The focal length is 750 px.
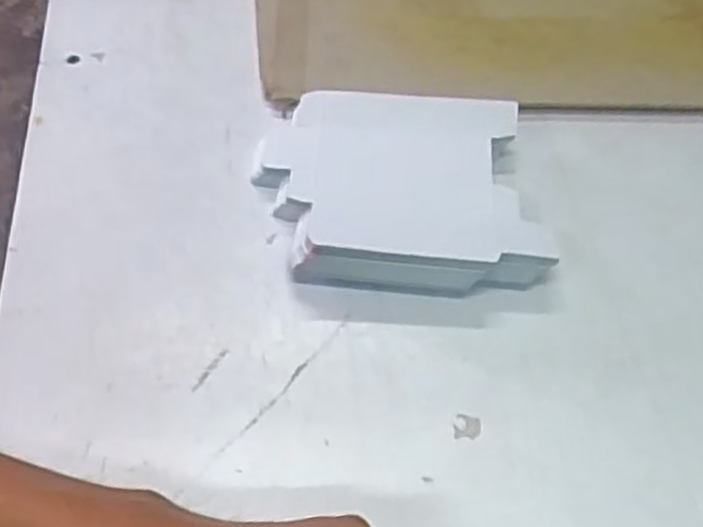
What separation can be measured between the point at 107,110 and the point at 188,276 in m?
0.14

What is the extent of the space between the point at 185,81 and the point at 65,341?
0.659ft

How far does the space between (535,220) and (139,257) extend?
0.722 feet

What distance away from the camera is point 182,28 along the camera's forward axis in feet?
1.73

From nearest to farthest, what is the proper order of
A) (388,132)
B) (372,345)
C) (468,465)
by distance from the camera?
(468,465)
(372,345)
(388,132)

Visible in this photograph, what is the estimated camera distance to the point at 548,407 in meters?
0.36

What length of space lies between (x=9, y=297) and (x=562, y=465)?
292mm

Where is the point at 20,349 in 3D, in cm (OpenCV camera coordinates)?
(-16.5, 4.3, 37.3)

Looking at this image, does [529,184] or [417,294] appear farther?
[529,184]

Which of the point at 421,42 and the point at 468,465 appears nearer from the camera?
the point at 468,465

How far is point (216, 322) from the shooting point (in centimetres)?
38.6

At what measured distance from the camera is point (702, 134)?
0.47 meters

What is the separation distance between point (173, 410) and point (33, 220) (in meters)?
0.15

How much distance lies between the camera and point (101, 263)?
411 mm

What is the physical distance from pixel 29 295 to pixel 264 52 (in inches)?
8.57

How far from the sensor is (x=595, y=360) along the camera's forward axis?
38.1 centimetres

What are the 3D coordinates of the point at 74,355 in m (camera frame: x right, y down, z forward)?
(-0.139, 0.046, 0.375)

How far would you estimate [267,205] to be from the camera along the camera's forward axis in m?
0.43

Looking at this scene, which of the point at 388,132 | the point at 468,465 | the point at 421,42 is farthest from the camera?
the point at 421,42

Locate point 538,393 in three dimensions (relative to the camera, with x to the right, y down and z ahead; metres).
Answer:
(0.092, 0.064, 0.369)

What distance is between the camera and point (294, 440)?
1.156 ft

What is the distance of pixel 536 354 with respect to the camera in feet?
1.25
